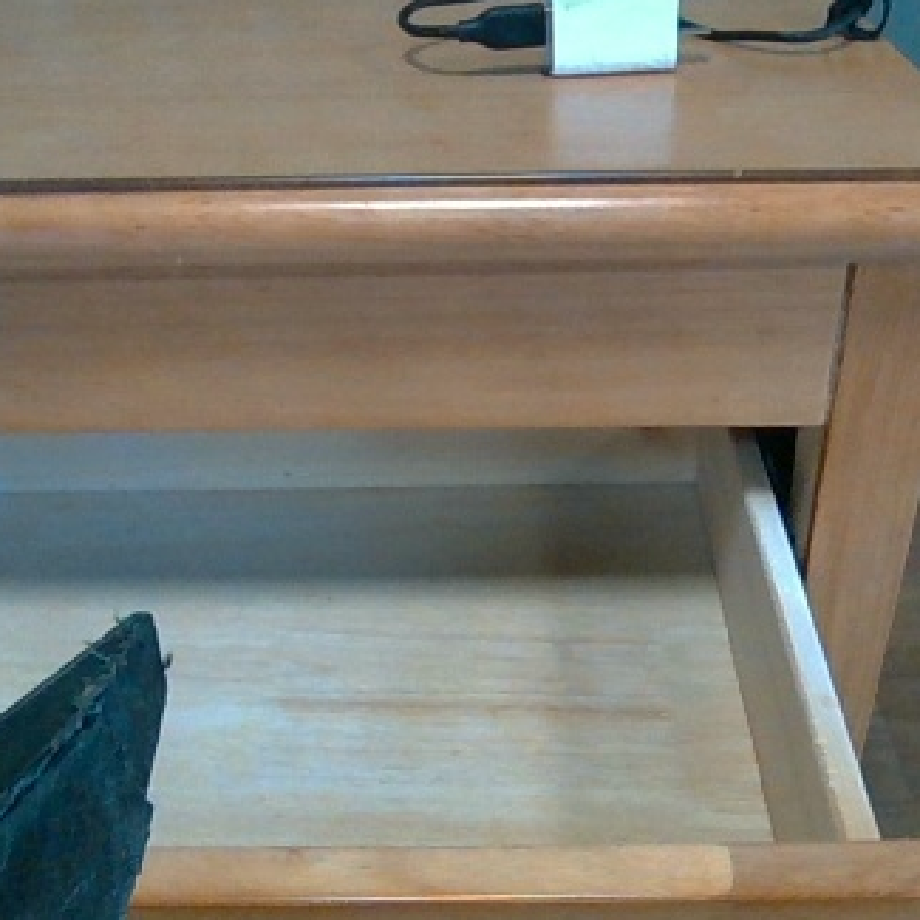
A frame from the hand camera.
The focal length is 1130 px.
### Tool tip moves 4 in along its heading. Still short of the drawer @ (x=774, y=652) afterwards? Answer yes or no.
yes

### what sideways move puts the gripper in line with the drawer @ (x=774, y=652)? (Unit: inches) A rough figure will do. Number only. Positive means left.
-3

